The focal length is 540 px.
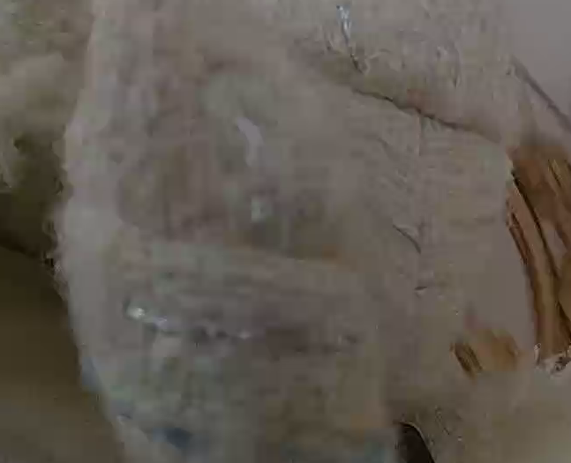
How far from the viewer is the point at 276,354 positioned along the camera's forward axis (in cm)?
6.2

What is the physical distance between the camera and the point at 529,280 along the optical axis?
207 mm

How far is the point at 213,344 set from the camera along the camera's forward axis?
62 mm

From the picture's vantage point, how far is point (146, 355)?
6.2cm

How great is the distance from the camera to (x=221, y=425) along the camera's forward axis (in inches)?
2.37

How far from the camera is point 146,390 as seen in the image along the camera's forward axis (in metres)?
0.061
